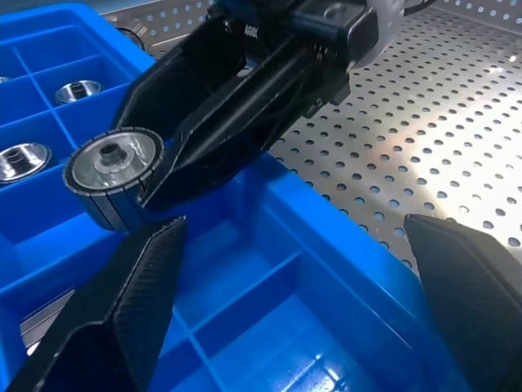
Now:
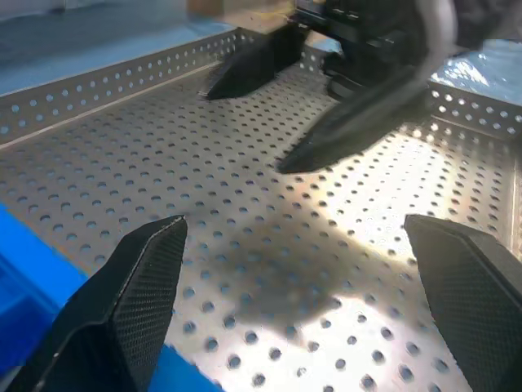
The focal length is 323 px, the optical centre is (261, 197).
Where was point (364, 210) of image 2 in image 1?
[458, 129]
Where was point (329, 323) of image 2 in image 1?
[396, 203]
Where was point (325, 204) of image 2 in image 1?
[417, 118]
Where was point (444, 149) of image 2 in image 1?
out of view
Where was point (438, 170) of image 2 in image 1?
out of view
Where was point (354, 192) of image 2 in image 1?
[452, 113]
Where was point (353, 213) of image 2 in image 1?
[445, 129]
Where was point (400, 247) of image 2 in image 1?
[487, 163]
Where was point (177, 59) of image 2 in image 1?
out of view
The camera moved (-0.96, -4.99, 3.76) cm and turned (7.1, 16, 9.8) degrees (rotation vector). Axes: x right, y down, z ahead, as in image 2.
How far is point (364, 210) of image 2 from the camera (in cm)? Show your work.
In image 1: (458, 129)
Lens distortion: small
Corrected for the turn = (458, 129) rotated by (-7.1, -16, -9.8) degrees = (339, 154)
Parallax in y = 154 − 210 = -56 px
Pixels from centre = 154 − 197 = -43 px
Depth = (focal length × move down − pixels from centre × move ahead) ÷ parallax = (323 × (-4.99) − (-43) × 3.76) ÷ (-56) = (-1611.77 − (-161.68)) ÷ (-56) = -1450.09 ÷ (-56) = 25.9 cm
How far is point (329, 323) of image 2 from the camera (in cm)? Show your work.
In image 1: (396, 203)
Lens distortion: small
Corrected for the turn = (396, 203) rotated by (-7.1, -16, -9.8) degrees = (302, 227)
Parallax in y = 227 − 323 = -96 px
Pixels from centre = 227 − 197 = 30 px
Depth = (focal length × move down − pixels from centre × move ahead) ÷ parallax = (323 × (-4.99) − 30 × 3.76) ÷ (-96) = (-1611.77 − 112.8) ÷ (-96) = -1724.57 ÷ (-96) = 18.0 cm
